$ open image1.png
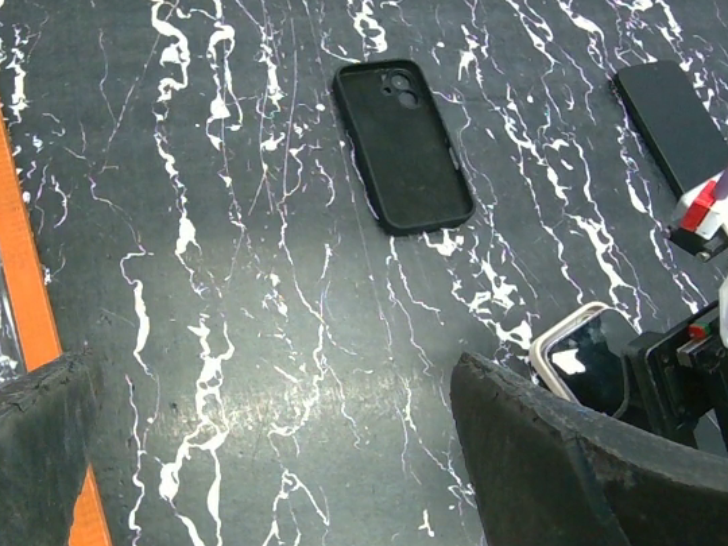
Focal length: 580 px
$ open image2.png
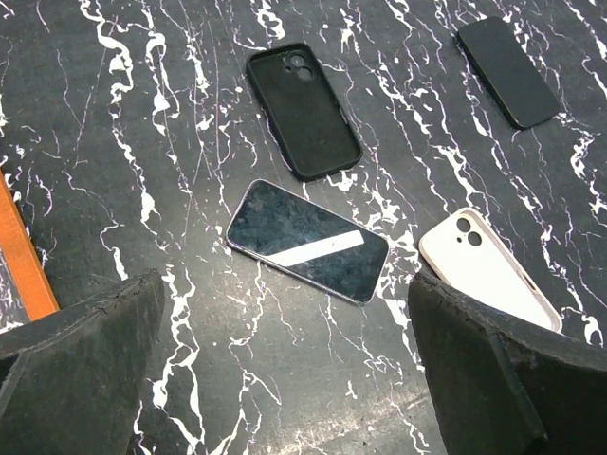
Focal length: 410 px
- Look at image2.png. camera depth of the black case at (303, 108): 0.43 m
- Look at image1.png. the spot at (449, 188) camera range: 0.46 m
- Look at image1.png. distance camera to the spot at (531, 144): 0.51 m
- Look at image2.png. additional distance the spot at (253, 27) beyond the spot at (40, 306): 0.15 m
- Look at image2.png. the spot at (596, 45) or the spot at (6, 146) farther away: the spot at (596, 45)
